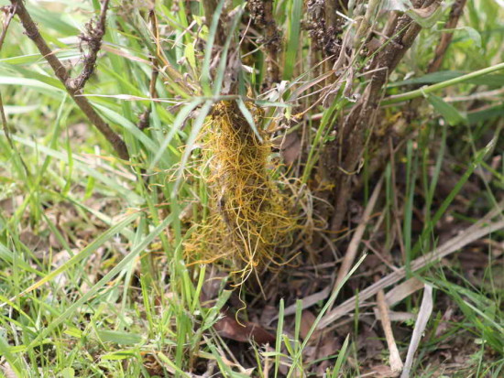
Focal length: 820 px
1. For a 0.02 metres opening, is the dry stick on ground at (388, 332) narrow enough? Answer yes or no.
yes
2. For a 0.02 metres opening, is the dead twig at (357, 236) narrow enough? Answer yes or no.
yes
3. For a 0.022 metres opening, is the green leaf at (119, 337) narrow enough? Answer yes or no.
yes
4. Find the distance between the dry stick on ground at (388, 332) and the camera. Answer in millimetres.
733 millimetres
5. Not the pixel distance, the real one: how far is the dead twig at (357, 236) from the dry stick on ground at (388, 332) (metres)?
0.10 metres
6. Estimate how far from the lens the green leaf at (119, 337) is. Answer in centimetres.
68 centimetres
